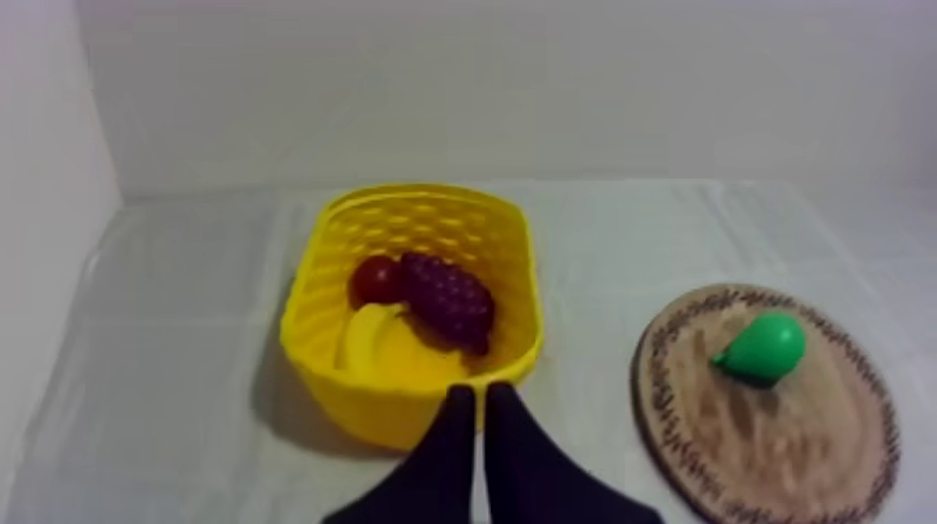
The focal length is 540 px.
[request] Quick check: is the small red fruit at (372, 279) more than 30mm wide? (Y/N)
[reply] Y
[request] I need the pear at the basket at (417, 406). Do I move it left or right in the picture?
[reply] left
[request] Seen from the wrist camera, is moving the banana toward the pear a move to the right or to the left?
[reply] right
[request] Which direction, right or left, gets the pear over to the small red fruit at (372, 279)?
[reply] left
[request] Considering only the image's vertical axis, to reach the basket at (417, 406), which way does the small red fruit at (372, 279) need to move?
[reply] down
